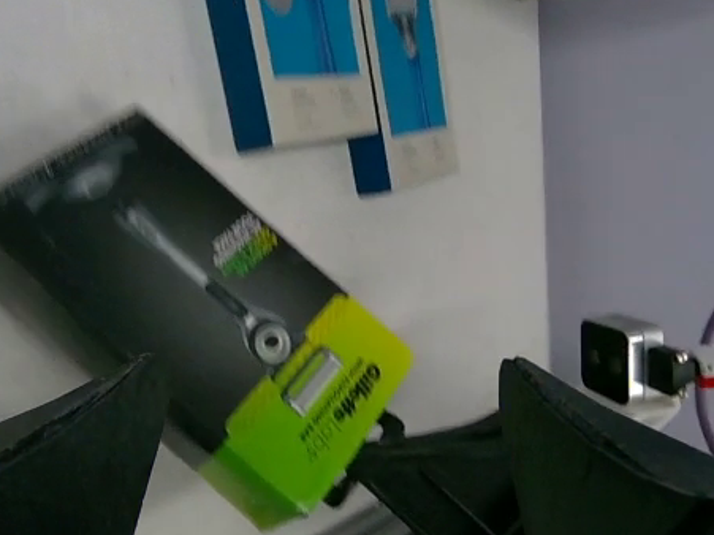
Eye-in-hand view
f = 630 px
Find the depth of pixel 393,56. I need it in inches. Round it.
19 in.

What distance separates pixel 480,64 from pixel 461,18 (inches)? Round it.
2 in.

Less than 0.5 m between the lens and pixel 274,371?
Yes.

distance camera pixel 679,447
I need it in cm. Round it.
9 cm.

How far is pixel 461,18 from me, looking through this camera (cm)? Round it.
64 cm.

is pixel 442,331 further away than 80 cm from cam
No.

